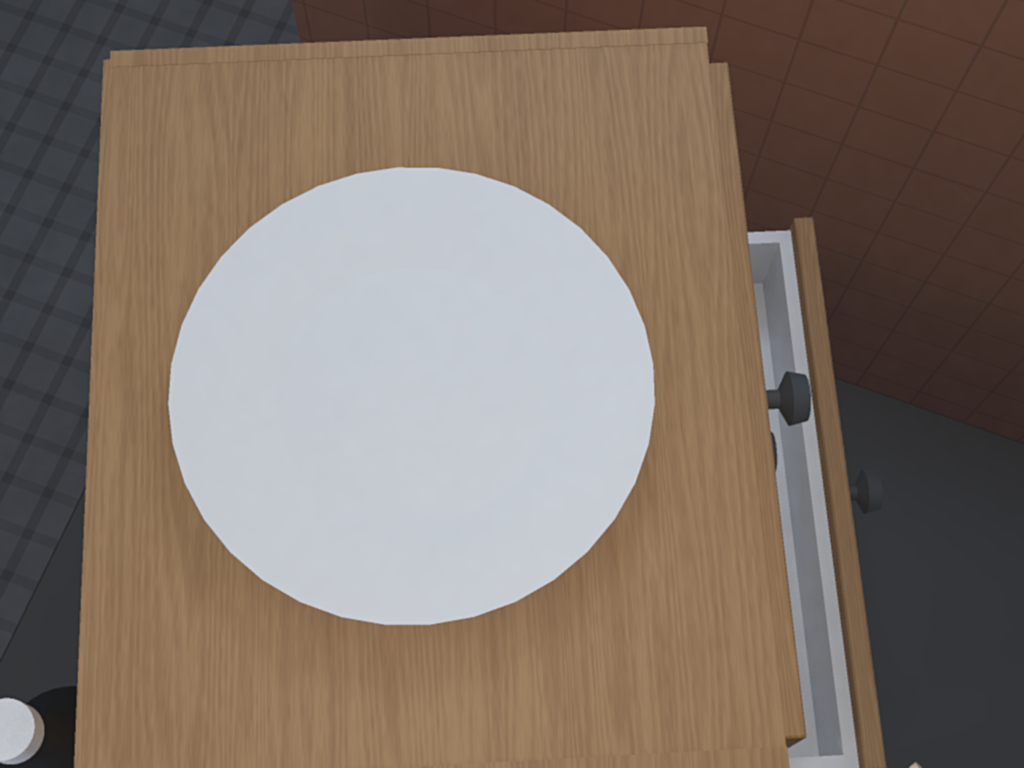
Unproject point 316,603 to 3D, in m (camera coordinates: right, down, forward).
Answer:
(-0.085, 0.096, 0.659)

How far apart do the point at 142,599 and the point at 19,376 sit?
117.1 centimetres

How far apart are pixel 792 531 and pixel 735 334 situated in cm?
29.4

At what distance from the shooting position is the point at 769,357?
40.16 inches

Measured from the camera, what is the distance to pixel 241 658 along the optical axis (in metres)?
0.666

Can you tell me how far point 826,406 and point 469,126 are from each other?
30.5cm

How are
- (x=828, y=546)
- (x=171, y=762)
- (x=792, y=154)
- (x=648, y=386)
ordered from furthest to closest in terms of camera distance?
(x=792, y=154) → (x=828, y=546) → (x=648, y=386) → (x=171, y=762)

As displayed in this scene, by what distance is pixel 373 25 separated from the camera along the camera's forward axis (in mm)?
1183

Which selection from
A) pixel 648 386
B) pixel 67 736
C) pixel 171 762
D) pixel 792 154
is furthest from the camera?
pixel 792 154

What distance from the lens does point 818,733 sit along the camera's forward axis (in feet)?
3.053

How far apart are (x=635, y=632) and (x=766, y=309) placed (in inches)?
16.10

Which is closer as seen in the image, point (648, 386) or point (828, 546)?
point (648, 386)

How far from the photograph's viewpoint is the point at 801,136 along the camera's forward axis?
1.104m

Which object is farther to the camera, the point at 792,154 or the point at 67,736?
the point at 792,154

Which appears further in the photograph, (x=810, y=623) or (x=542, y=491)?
(x=810, y=623)

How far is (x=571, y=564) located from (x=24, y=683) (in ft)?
1.782

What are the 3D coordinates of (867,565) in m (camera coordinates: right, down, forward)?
(0.254, 0.130, 1.083)

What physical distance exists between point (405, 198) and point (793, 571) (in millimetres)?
396

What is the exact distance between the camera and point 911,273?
4.034 ft

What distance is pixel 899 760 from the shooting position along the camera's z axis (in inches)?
40.84

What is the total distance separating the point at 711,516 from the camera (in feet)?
2.265

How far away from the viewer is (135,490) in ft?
2.269

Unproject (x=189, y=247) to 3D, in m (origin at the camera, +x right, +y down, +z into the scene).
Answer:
(-0.156, -0.066, 0.733)
